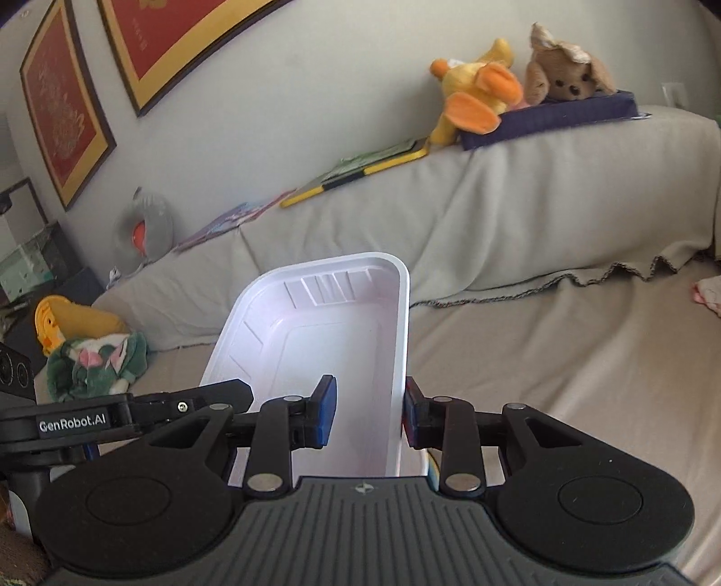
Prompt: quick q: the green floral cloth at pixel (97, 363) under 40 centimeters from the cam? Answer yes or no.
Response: no

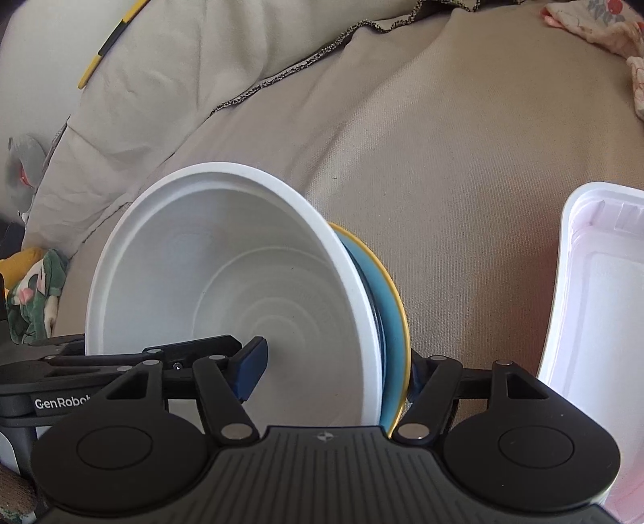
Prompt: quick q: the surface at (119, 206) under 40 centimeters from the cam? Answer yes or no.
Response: no

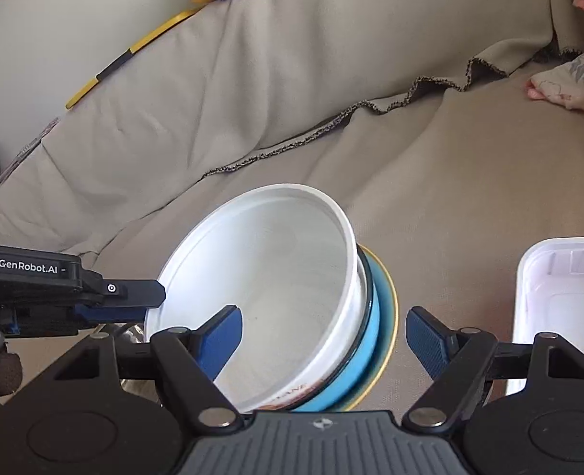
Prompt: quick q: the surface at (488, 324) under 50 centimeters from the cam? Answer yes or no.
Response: yes

